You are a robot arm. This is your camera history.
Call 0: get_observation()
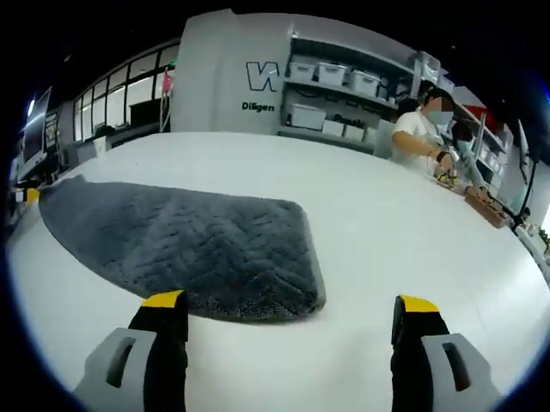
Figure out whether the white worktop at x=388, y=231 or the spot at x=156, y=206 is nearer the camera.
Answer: spot at x=156, y=206
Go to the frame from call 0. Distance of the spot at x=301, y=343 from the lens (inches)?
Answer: 4.2
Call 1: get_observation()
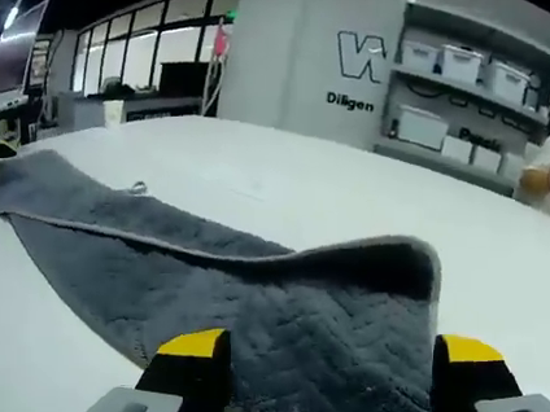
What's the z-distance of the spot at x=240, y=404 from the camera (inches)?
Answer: 4.3
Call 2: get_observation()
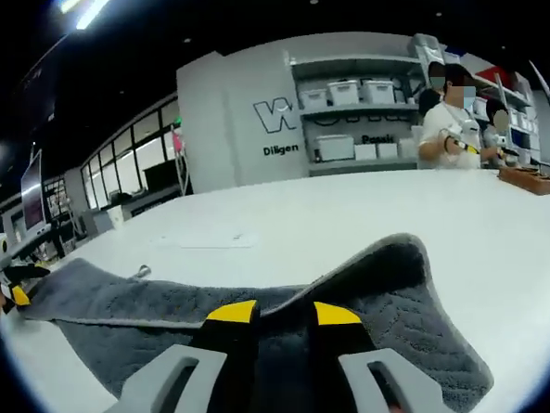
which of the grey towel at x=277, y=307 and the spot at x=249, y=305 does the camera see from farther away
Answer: grey towel at x=277, y=307
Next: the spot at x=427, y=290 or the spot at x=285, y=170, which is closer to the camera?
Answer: spot at x=427, y=290
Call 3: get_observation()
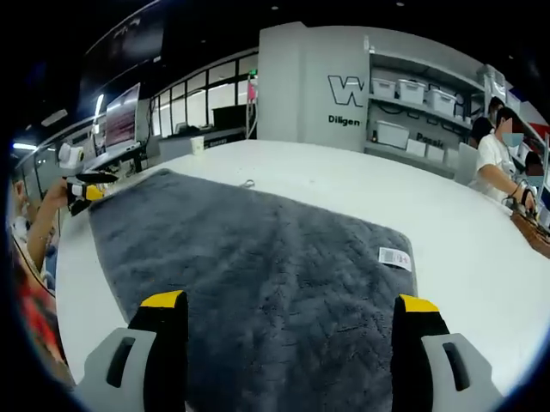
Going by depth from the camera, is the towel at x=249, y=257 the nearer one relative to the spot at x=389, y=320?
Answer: no
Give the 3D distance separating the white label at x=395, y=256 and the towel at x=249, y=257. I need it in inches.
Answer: 7.6
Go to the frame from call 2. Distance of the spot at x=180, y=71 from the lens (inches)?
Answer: 89.2
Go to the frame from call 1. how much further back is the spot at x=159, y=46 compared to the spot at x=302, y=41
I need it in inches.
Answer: 52.5
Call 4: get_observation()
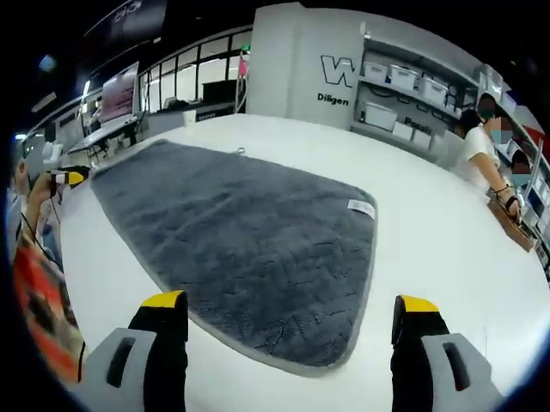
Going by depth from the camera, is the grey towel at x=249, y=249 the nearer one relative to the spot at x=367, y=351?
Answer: no
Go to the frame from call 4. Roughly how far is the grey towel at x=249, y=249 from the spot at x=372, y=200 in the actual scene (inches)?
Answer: 9.6
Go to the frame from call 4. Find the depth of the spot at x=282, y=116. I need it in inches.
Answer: 96.8
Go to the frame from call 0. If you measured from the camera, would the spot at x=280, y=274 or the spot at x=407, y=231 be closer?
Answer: spot at x=280, y=274
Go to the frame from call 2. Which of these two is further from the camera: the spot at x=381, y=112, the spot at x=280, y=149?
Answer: spot at x=280, y=149
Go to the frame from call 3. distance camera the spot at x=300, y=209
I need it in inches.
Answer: 12.5
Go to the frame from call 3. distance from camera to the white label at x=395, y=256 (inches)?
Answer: 8.2
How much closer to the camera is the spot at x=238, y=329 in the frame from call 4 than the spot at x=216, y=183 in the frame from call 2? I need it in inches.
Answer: 98.4
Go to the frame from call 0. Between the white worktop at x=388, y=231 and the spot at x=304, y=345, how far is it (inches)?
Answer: 8.4
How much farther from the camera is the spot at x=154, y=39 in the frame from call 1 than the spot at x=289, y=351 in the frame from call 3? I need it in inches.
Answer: 140.2
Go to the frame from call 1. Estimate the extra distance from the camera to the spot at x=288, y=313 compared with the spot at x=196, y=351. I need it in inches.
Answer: 3.3
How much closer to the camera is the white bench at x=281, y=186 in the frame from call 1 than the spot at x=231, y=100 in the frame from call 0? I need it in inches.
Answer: 66.8
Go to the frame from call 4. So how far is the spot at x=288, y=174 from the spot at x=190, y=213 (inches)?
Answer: 7.9
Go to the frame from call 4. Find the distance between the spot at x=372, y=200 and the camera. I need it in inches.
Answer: 12.4
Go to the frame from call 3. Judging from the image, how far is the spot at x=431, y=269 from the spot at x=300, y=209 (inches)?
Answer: 9.5
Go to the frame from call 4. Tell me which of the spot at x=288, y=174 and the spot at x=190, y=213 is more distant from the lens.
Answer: spot at x=288, y=174
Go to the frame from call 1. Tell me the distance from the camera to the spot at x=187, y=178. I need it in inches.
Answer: 16.4
